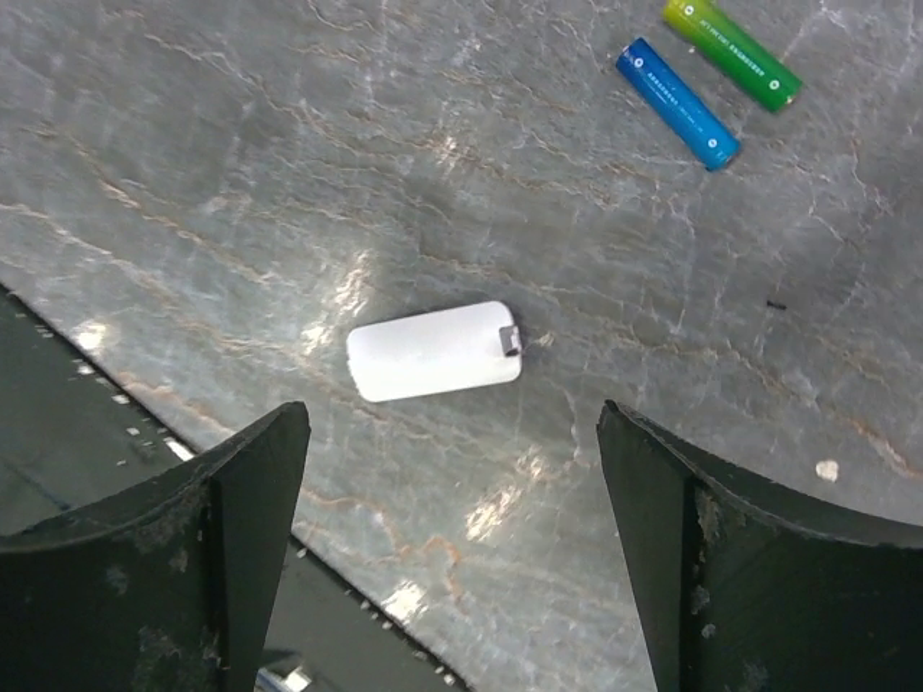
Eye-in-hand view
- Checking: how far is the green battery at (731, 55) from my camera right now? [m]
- Depth: 0.153 metres.
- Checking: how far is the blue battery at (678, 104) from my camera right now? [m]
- Depth: 0.157 metres.
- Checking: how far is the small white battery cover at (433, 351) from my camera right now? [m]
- Depth: 0.190 metres.
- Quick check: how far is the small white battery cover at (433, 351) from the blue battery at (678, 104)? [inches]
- It's about 4.1 inches.
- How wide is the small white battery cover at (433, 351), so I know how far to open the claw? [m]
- It measures about 0.027 metres.
